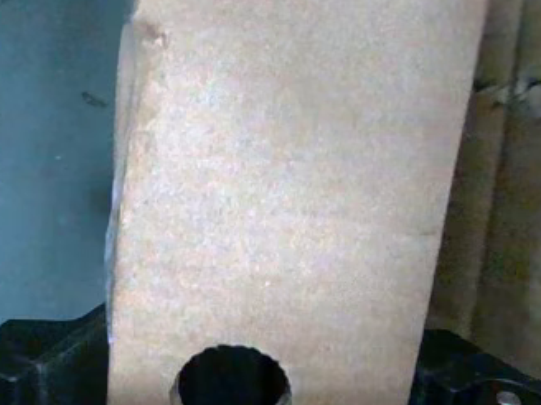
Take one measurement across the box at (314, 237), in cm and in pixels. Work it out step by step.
True size ≈ 5.3 cm
Endpoints: (115, 215), (437, 252)
Size in the image = √((437 - 115)² + (252 - 215)²) = 324 px
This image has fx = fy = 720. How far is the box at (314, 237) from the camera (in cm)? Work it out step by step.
Depth = focal length · true size / size in the image = 720 · 5.3 / 324 = 11.8 cm
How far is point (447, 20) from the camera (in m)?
0.110
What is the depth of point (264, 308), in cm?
12.0
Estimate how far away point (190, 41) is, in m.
0.113
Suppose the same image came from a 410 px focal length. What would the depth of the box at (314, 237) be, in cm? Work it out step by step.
Depth = focal length · true size / size in the image = 410 · 5.3 / 324 = 6.7 cm
